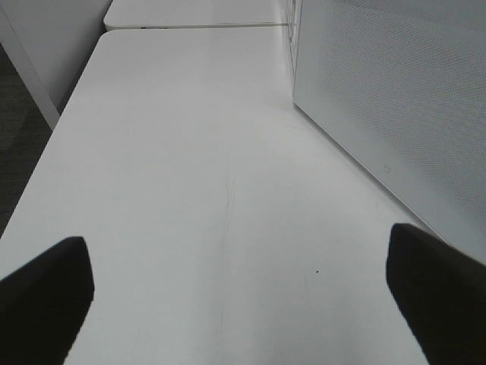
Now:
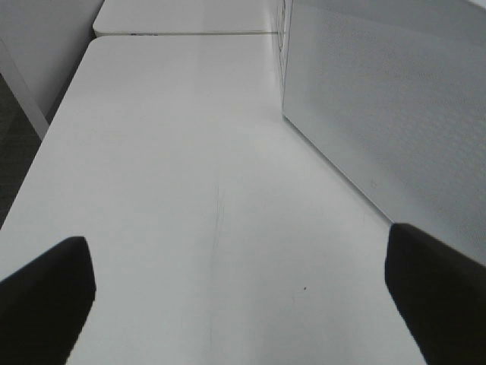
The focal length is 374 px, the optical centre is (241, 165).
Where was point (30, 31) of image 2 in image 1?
[42, 23]
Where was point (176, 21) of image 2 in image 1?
[186, 14]
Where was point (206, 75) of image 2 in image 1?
[216, 66]
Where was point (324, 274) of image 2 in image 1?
[337, 260]
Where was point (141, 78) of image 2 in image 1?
[151, 70]
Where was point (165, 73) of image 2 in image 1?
[175, 64]
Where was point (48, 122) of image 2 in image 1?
[59, 113]
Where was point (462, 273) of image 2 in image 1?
on the gripper
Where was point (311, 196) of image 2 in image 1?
[323, 183]
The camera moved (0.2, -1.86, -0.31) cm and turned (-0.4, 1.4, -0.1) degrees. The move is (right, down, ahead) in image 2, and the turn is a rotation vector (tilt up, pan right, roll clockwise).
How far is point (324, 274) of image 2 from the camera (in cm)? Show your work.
Match in image 1: (337, 260)
Lens distortion: small
Corrected for the turn = (337, 260) rotated by (0.4, -1.4, 0.1) degrees = (327, 257)
Disparity in y = 257 − 274 = -17 px
Pixels from centre = 257 − 165 = 92 px
Depth = (focal length × move down − pixels from centre × move ahead) / disparity = (374 × (-1.86) − 92 × (-0.31)) / (-17) = (-695.64 − (-28.52)) / (-17) = -667.12 / (-17) = 39.2 cm
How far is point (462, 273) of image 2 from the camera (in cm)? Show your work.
Match in image 1: it moves with the camera, so can't triangulate
Estimated depth ≈ 8.7 cm
